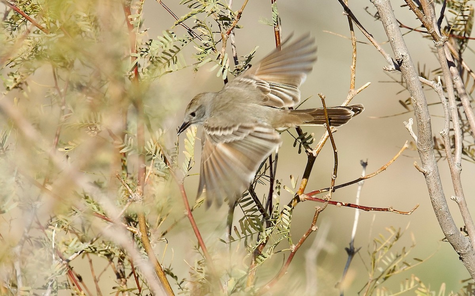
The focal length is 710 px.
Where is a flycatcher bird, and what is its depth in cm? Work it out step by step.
Location: (255, 119)
Opposite edges: (198, 196), (315, 45)
Size in pixels = sqrt((315 - 198)^2 + (196 - 45)^2) = 191 px
Physical size: about 22.9 cm
Distance = focal length * physical size / size in pixels = 710 * 22.9 / 191 = 85.1 cm
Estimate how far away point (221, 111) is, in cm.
88.7
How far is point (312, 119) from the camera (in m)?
0.837
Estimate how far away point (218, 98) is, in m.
0.899
